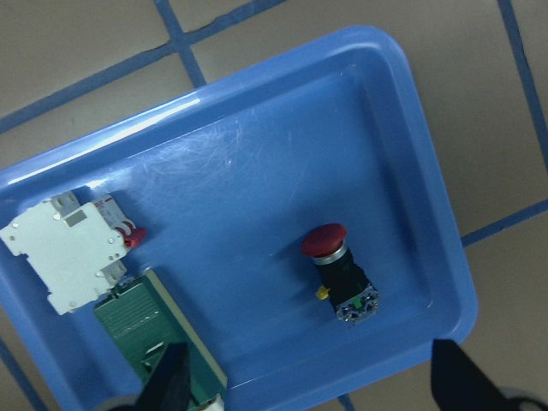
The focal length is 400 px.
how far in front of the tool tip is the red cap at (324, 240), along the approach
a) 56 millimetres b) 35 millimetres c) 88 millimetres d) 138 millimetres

d

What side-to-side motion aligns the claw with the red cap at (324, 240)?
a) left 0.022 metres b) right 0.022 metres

b

